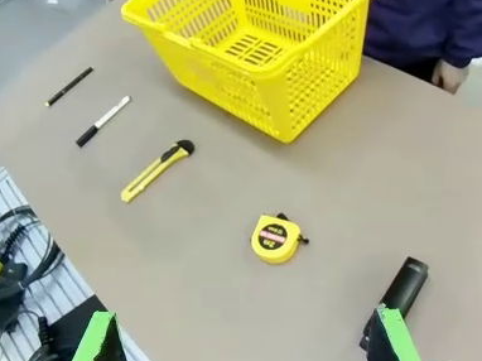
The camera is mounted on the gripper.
For my lab report, what is the width of the tape measure, in mm? Answer: Around 65 millimetres.
Does the basket or the tape measure sit farther from the camera? Answer: The basket.
Compute the norm of the vector from the basket @ (258, 27) to the marker @ (97, 125). Give it in mm. Answer: Around 364 millimetres.
I want to know how far the marker @ (97, 125) is from the camera. Give it in mm. Answer: Around 839 millimetres.
